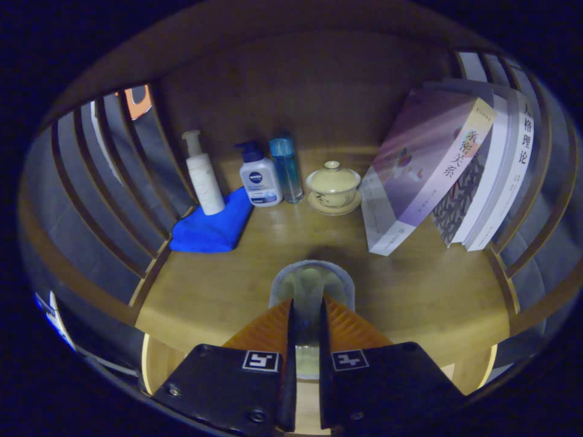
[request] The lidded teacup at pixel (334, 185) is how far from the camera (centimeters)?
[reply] 27.0 centimeters
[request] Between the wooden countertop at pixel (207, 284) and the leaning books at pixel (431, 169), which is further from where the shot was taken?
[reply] the wooden countertop
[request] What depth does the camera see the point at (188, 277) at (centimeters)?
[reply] 25.4 centimeters
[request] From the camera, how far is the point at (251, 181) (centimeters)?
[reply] 31.9 centimeters
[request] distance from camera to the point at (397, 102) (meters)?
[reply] 0.219 meters
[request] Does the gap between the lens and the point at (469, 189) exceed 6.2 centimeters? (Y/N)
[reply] Y
